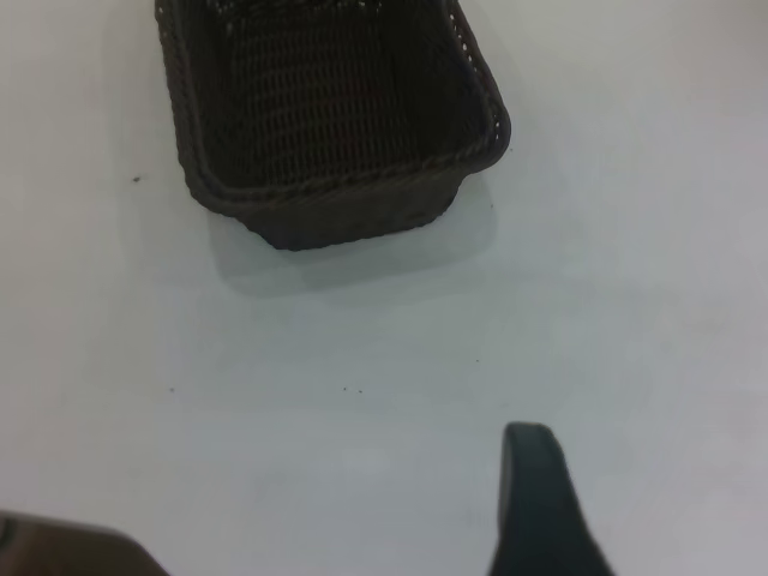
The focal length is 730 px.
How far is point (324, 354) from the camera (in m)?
0.464
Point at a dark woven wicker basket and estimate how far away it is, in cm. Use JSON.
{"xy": [334, 119], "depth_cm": 55.0}
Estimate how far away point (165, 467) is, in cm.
42.6
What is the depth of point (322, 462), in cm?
42.9
